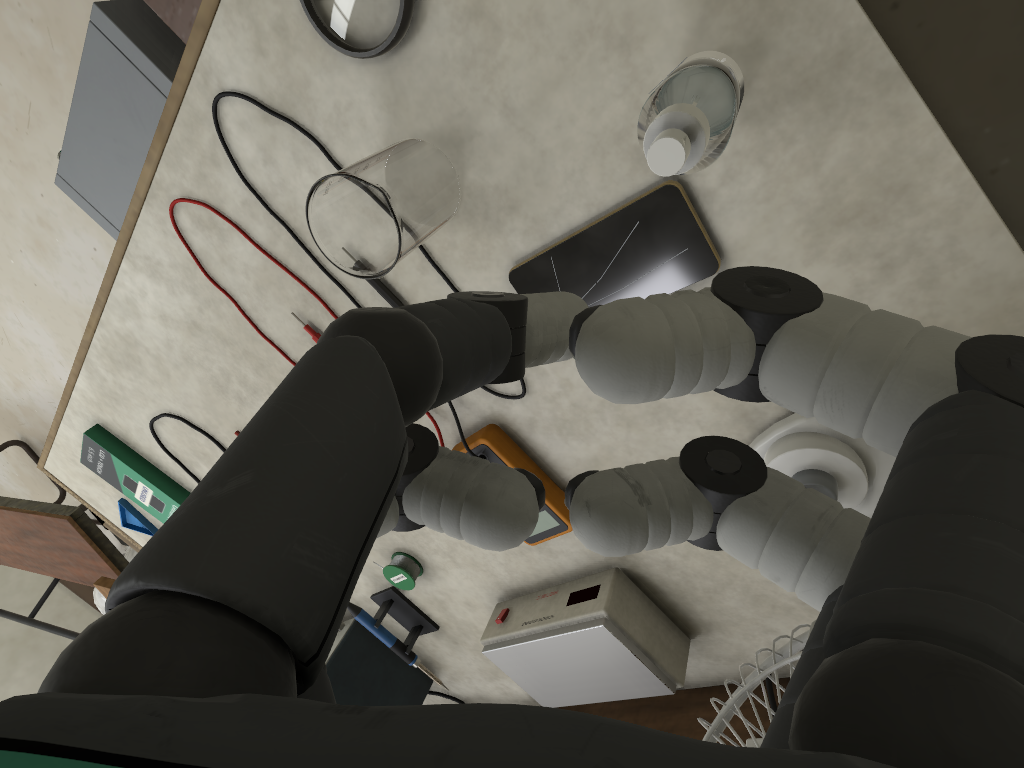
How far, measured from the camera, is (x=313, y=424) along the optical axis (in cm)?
6.3

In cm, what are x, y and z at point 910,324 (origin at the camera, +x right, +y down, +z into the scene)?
(5.4, -0.8, 7.9)

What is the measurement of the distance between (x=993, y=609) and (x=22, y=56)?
6.864 ft

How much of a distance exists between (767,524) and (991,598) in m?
0.057

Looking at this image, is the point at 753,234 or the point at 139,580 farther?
the point at 753,234

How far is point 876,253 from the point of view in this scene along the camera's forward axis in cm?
36.0

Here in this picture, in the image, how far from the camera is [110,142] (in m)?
0.678

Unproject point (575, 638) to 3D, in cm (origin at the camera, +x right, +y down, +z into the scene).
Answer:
(6.6, 26.6, 60.8)

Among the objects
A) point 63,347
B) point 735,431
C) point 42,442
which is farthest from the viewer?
point 42,442

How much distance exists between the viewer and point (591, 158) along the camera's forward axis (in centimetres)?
39.0

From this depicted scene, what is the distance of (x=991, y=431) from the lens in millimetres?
60

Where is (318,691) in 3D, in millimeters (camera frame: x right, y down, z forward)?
(-27, 43, 81)

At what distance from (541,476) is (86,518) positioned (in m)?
2.192

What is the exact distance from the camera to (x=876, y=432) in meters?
0.077

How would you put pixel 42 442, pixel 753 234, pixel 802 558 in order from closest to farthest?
pixel 802 558 < pixel 753 234 < pixel 42 442

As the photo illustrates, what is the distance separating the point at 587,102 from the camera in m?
0.371

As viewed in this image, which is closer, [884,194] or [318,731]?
[318,731]

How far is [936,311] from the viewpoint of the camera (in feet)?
1.202

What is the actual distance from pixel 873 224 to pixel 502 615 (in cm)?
56.6

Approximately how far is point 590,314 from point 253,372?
65.0 centimetres

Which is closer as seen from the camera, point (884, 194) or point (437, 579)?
point (884, 194)

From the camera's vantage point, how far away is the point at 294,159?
47.7cm

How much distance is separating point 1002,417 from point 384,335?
2.86 inches
